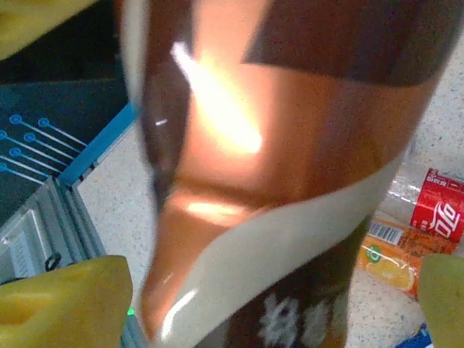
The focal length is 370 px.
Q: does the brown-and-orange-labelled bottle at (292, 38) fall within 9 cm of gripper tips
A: yes
